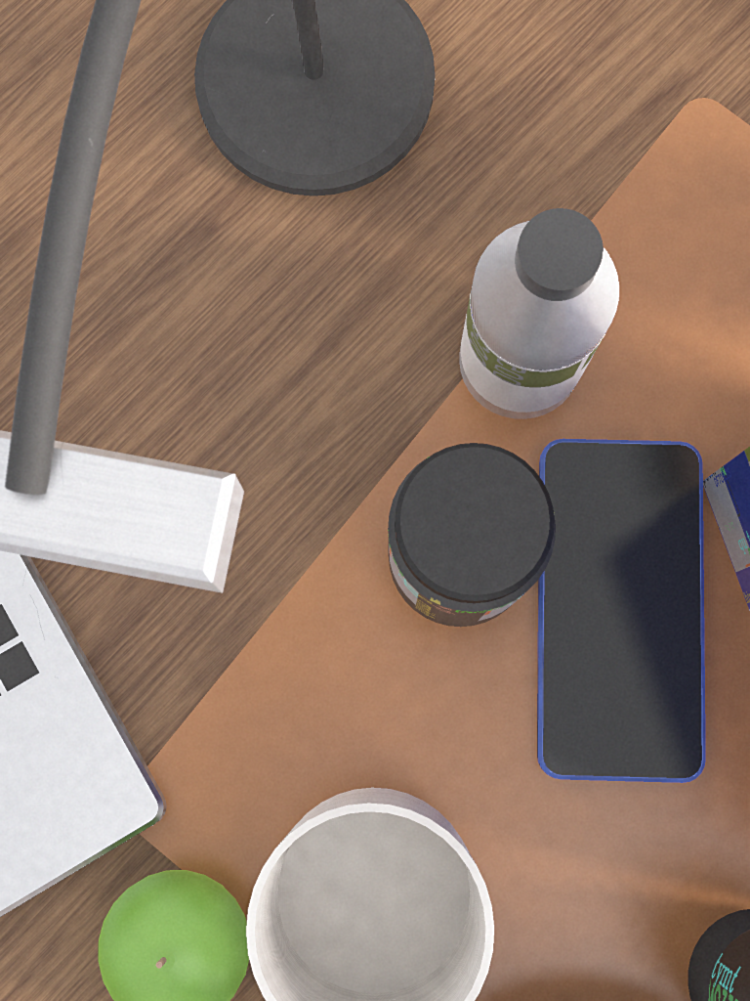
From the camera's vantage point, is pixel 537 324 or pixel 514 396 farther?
pixel 514 396

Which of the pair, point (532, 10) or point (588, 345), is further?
point (532, 10)

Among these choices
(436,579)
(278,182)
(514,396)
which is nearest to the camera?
(436,579)

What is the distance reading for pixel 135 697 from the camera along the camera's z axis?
0.618 metres

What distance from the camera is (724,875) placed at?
23.71 inches

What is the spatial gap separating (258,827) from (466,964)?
11.7cm

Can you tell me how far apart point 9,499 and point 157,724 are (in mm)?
322

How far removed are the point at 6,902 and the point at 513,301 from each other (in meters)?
0.332

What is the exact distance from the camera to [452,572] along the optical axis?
19.83 inches

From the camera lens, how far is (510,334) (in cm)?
52.3

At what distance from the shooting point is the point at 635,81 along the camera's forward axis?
0.659 metres

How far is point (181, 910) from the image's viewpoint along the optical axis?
21.72 inches

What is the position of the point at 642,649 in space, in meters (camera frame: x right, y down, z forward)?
(0.117, 0.065, 0.609)

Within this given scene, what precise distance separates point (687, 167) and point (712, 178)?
1.2 centimetres

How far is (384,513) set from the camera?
0.628 metres

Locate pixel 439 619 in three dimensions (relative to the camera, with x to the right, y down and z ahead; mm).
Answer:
(28, 50, 588)

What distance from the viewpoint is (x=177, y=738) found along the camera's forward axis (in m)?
0.614
